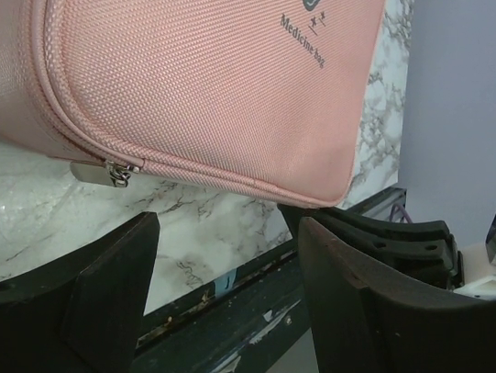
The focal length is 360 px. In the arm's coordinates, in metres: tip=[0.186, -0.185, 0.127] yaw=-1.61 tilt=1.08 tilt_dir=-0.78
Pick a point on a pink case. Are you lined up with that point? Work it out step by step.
Pink case: pixel (210, 71)
Going straight down, the gripper lands at: (82, 192)
Offset right in the picture ~ 0.003 m
Offset up in the picture ~ 0.063 m
Picture right, in the arm's axes = (cos(yaw), sin(yaw)) = (cos(-1.61), sin(-1.61)) = (-0.039, -0.999)
Picture up, in the arm's axes = (-sin(yaw), cos(yaw)) = (0.999, -0.039)
Move = offset right * picture right + offset up * picture up = 0.003 * (-0.039, -0.999) + 0.063 * (0.999, -0.039) = (0.063, -0.005) m
Target = tip + move = (0.186, -0.185) + (0.063, -0.005) = (0.249, -0.190) m
Distance to move = sqrt(0.063**2 + (-0.005)**2) = 0.063 m
Lined up (within 0.02 m)? 0.063 >= 0.02, so no
